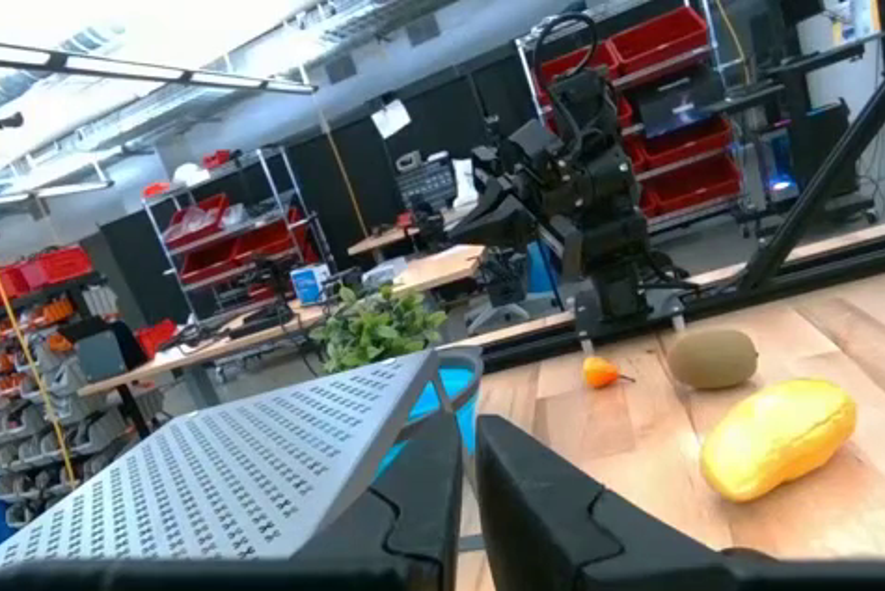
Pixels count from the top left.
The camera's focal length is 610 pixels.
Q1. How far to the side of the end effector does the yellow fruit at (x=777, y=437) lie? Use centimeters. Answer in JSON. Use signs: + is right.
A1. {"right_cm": 21.9}

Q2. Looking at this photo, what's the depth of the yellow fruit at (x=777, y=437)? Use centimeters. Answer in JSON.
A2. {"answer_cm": 37.8}

